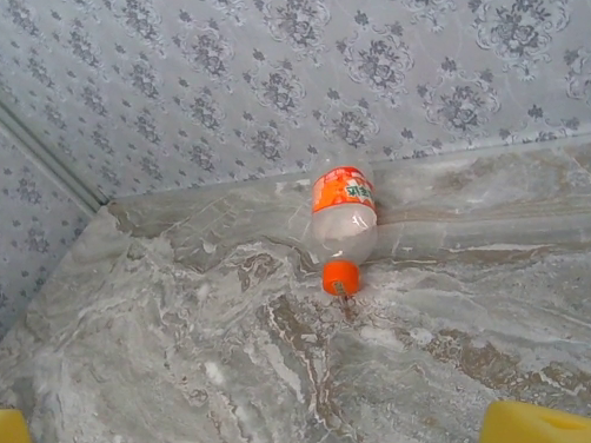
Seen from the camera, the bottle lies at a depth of 40 centimeters.
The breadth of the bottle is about 5 centimeters.
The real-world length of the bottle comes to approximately 13 centimeters.
